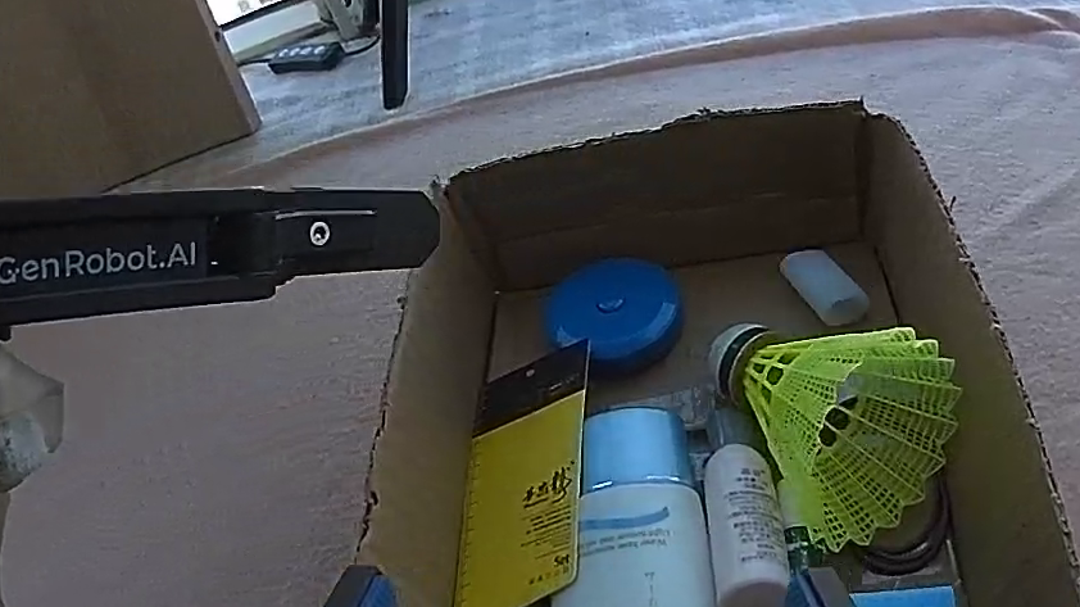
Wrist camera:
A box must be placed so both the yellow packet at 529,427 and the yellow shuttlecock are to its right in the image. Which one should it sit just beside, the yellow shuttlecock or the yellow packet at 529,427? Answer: The yellow packet.
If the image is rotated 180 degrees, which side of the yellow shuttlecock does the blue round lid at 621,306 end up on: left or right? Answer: Right.
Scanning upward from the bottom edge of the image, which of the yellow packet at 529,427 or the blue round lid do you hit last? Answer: The blue round lid.
